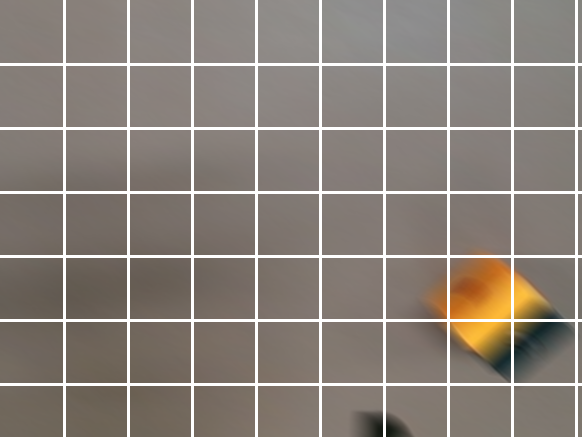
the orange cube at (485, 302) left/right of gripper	right
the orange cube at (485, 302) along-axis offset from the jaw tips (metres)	0.361
